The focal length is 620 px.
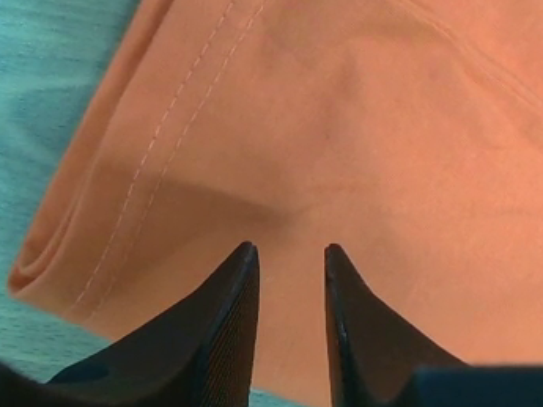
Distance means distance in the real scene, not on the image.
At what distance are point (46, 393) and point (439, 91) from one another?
14.5cm

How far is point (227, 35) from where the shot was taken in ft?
0.487

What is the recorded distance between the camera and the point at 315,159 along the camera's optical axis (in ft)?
0.538

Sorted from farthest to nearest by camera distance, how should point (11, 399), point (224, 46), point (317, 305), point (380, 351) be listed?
1. point (317, 305)
2. point (224, 46)
3. point (380, 351)
4. point (11, 399)

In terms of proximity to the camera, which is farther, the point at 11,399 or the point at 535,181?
the point at 535,181

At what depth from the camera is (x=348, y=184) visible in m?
0.169

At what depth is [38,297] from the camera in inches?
6.01

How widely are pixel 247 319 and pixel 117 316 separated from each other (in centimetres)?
5.5

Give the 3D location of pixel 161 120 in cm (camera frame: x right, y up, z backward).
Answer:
(-2.7, 2.0, -15.1)

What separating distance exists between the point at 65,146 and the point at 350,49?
7.5cm

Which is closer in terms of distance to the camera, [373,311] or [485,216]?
[373,311]

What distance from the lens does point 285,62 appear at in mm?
154

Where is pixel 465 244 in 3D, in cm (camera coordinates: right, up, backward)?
(5.9, -1.2, -18.6)

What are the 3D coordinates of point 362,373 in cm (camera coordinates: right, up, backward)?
(1.1, -2.0, -7.4)

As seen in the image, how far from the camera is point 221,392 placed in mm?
92

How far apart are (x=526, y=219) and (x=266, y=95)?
94mm

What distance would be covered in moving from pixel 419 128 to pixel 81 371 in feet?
0.391

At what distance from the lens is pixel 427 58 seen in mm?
162

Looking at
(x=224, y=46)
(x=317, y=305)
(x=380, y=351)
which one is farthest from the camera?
(x=317, y=305)

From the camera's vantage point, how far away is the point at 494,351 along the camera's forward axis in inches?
7.92

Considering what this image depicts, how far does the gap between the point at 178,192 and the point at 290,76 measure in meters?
0.041

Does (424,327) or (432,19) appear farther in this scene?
(424,327)

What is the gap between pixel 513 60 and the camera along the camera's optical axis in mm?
172
